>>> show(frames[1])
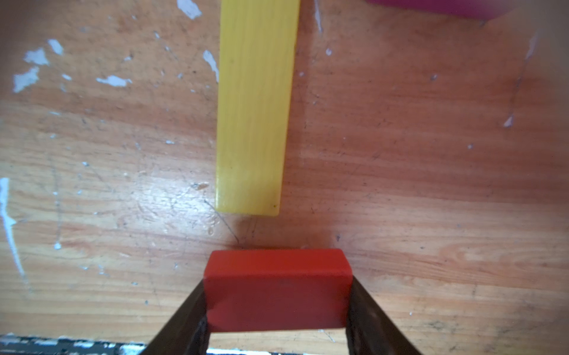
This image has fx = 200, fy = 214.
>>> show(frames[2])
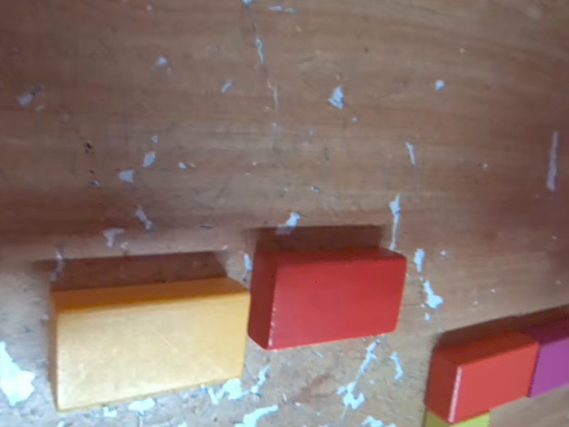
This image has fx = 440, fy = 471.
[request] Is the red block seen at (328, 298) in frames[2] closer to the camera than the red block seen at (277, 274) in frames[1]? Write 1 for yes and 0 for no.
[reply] 0
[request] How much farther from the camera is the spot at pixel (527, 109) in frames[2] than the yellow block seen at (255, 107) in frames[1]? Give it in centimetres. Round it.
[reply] 15cm
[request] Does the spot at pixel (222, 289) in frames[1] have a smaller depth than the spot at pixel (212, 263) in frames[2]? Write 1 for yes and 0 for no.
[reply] 1
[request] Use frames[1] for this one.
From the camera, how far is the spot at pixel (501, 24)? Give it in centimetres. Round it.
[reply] 9cm
